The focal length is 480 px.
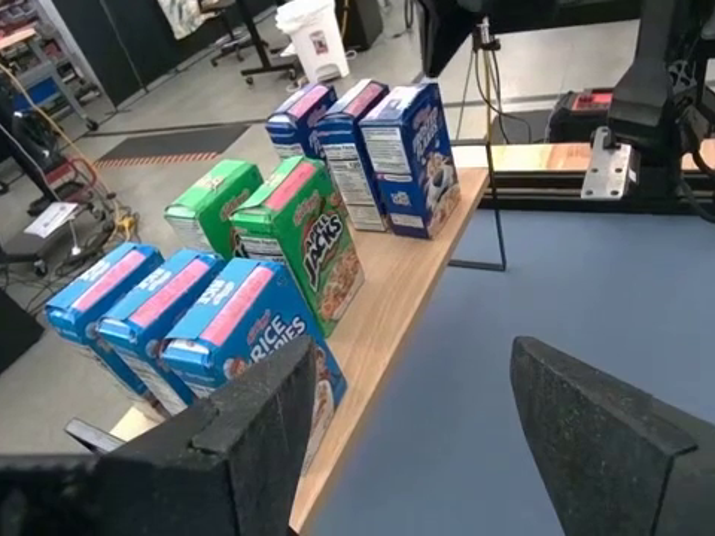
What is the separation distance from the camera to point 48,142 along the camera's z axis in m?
2.916

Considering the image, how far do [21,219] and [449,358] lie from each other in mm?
3819

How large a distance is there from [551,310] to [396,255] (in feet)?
0.688

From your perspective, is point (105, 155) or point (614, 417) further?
point (105, 155)

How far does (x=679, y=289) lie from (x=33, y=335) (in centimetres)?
266.8

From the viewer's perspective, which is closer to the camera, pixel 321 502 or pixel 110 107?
pixel 321 502

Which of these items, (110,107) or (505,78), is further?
(110,107)

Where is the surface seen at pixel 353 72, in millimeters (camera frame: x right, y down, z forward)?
(-28, -1589, 3925)

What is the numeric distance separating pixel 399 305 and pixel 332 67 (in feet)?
12.725

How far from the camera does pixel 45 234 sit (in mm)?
2950

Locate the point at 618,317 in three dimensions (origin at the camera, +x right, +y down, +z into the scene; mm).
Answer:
(278, 53, 502)

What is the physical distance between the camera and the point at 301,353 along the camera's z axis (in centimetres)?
9.5

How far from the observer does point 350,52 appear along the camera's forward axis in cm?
426.0

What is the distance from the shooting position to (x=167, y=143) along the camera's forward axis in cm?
398.9

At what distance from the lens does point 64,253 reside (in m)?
2.900

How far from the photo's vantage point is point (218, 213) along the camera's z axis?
1.235ft

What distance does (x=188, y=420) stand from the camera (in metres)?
0.067

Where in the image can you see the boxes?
[292,255]
